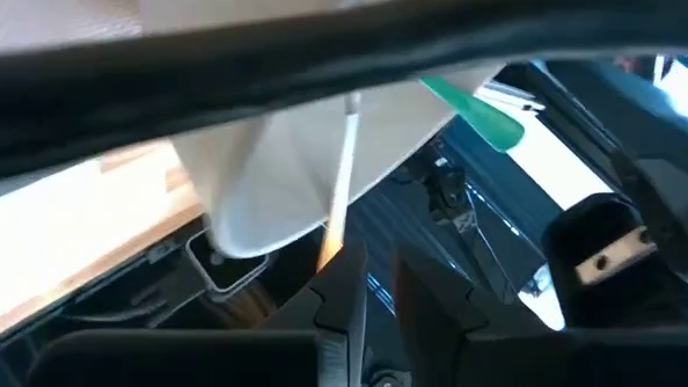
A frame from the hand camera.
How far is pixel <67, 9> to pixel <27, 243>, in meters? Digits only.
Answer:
0.112
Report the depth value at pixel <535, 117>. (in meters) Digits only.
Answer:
0.506
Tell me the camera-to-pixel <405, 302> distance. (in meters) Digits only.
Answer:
0.088
